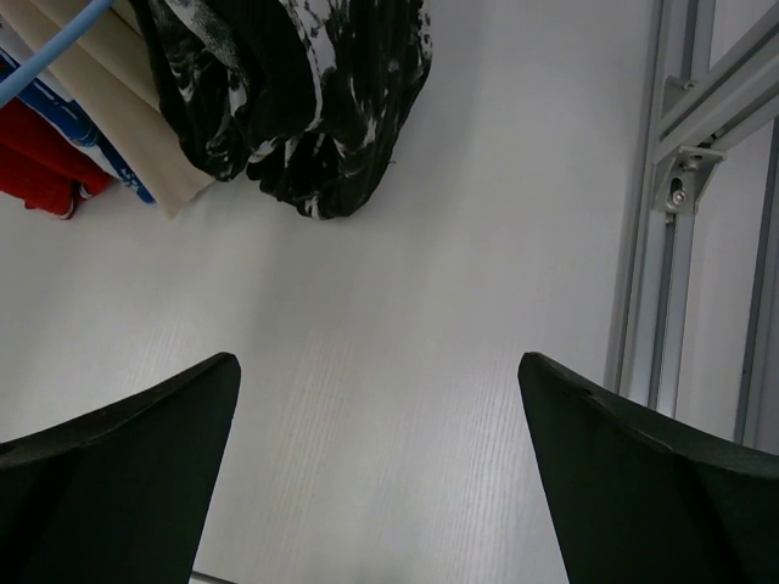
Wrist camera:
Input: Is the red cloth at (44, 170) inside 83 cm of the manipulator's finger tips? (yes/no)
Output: Yes.
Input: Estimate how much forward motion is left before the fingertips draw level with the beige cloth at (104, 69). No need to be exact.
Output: 18 cm.
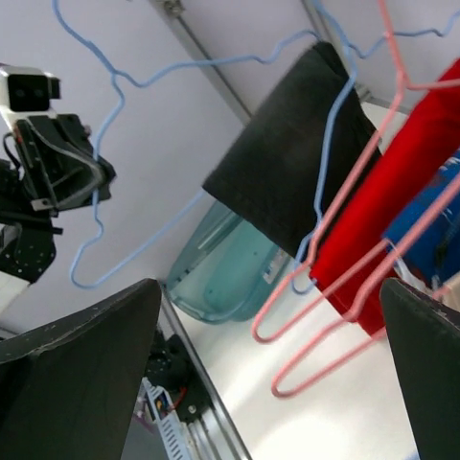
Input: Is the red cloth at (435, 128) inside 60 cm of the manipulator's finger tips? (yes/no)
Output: Yes.
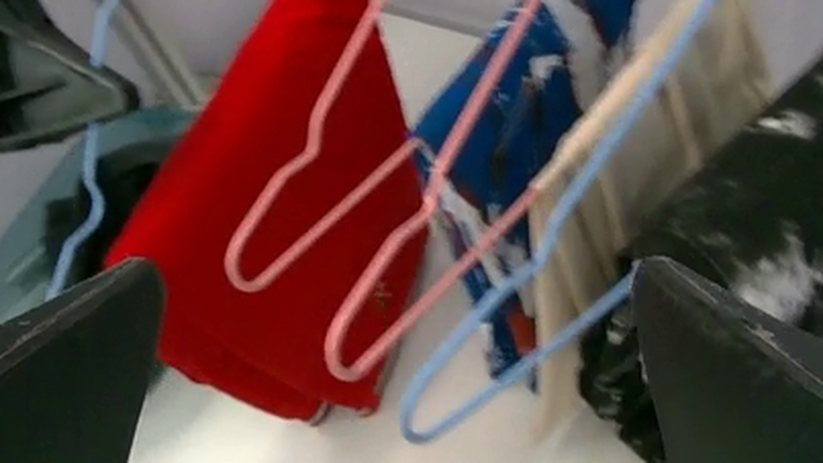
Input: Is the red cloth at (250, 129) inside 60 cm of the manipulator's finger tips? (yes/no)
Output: Yes.
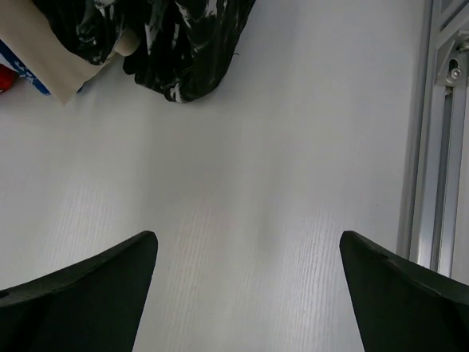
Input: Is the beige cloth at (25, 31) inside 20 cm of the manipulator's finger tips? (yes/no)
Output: No.
